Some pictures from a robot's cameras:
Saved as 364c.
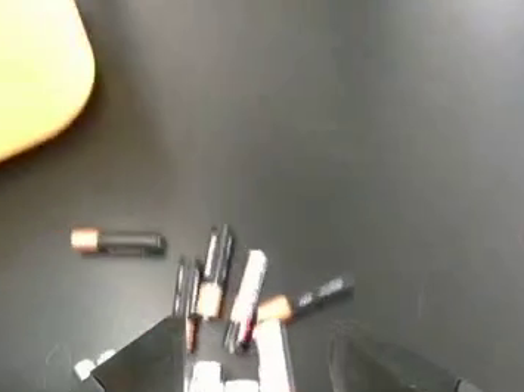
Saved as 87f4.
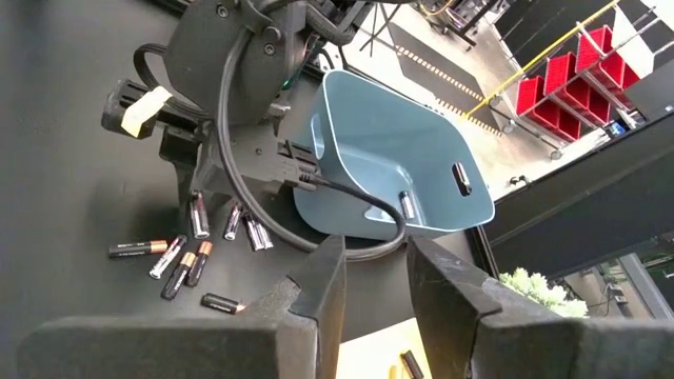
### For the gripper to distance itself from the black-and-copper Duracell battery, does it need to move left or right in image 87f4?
right

